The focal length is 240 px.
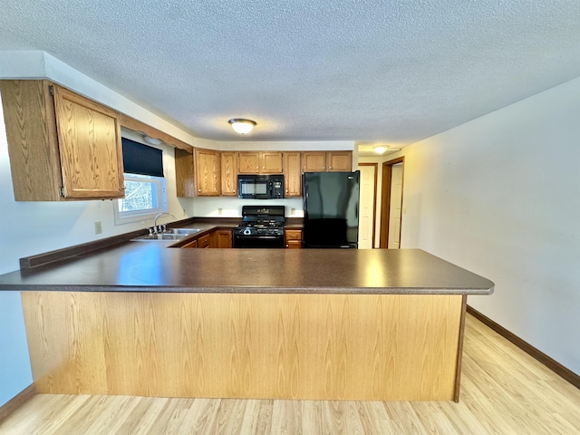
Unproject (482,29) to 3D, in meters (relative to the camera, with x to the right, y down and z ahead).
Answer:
(0.98, -0.96, 1.23)

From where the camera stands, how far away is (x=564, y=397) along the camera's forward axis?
1616 mm

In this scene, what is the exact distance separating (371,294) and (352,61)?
1479 millimetres

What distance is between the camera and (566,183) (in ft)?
5.92

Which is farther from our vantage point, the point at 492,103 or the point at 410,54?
the point at 492,103

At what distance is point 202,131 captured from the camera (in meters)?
3.28

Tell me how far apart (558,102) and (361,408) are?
8.79 feet

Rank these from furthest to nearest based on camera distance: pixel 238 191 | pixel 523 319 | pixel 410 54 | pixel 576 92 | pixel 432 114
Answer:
1. pixel 238 191
2. pixel 432 114
3. pixel 523 319
4. pixel 576 92
5. pixel 410 54

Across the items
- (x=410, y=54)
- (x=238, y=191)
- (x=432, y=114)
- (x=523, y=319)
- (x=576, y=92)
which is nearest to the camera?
(x=410, y=54)

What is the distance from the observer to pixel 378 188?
5.44 meters

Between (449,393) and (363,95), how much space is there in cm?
230

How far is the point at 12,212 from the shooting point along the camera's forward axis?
1519 mm

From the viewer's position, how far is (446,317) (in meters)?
1.53

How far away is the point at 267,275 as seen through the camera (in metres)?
1.49

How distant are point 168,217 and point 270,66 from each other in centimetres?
265

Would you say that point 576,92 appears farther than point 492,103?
No

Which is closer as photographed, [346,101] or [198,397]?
[198,397]

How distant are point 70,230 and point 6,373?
3.19 feet

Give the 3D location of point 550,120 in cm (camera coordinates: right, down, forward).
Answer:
(207, -77, 191)

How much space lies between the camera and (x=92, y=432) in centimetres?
139

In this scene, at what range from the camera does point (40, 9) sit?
1102 mm

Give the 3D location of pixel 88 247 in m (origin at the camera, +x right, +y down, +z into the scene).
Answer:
(-1.75, 0.26, 2.09)

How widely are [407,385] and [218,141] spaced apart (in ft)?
12.6
